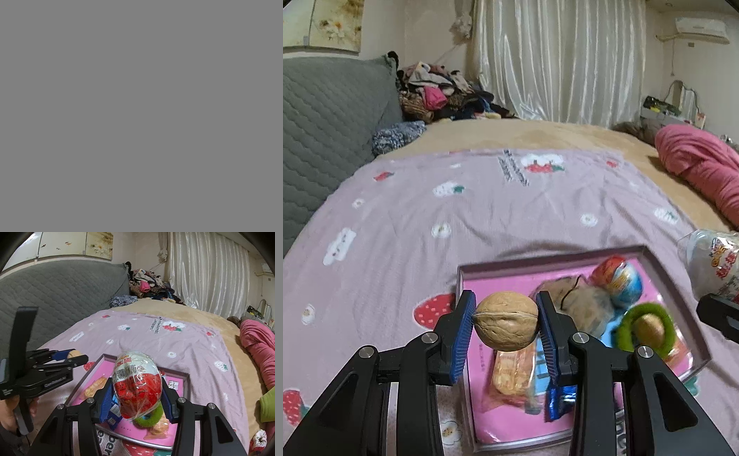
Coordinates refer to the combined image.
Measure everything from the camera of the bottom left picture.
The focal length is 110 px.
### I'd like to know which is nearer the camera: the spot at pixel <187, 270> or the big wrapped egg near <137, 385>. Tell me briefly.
Going with the big wrapped egg near <137, 385>.

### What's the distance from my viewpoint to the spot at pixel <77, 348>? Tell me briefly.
Close to 43.4 centimetres.

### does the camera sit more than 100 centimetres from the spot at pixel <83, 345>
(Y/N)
N.

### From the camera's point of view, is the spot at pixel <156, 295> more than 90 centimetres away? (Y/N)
Y.

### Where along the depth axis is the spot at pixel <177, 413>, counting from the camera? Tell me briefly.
Around 6.7 centimetres.

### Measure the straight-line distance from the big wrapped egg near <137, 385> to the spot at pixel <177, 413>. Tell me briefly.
About 4.1 centimetres, straight-line.

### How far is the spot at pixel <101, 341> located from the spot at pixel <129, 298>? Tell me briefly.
Roughly 94.7 centimetres in a straight line.

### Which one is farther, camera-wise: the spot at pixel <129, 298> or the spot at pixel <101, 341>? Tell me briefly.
The spot at pixel <129, 298> is farther.

